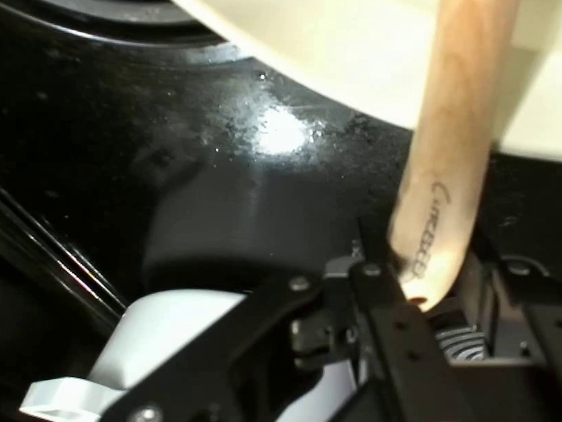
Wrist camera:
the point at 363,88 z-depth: 0.12 m
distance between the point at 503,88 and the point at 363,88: 0.04 m
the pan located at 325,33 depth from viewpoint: 0.12 m
